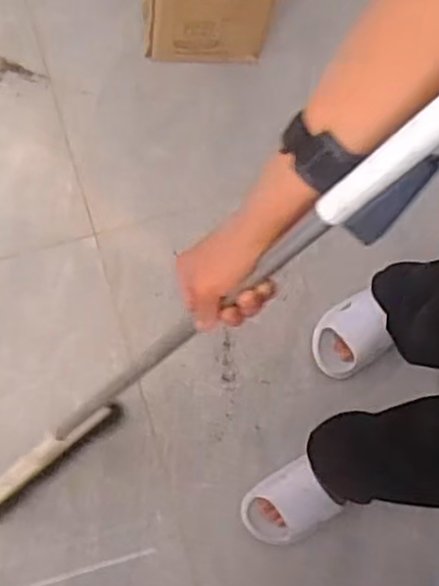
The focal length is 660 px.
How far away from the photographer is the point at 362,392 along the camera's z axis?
1.151 metres

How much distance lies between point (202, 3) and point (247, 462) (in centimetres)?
78.7

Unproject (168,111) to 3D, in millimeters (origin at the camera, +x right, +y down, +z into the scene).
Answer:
(-101, -337, 1253)

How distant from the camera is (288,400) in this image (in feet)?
3.745

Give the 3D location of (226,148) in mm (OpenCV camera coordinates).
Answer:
(5, -264, 1248)

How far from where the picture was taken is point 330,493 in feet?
3.492

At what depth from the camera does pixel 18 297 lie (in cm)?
111.2

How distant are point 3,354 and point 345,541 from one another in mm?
632

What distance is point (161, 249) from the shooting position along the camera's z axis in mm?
1182

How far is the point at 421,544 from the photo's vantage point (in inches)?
42.04

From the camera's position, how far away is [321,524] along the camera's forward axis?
3.500 feet

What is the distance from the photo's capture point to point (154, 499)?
105.0cm

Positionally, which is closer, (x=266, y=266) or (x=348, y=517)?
(x=266, y=266)

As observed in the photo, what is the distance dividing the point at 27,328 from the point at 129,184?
32.2cm

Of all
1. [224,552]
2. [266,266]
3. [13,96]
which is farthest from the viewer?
[13,96]

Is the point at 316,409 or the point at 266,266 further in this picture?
the point at 316,409

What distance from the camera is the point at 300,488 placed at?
106.5 centimetres

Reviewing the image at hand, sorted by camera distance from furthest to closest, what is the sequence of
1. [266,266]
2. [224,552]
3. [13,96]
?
[13,96] → [224,552] → [266,266]

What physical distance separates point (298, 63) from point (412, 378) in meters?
0.630

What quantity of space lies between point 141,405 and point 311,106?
72.9 cm

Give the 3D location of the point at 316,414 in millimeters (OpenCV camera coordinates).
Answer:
(158, 208, 1145)

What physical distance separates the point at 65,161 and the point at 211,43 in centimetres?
34.6
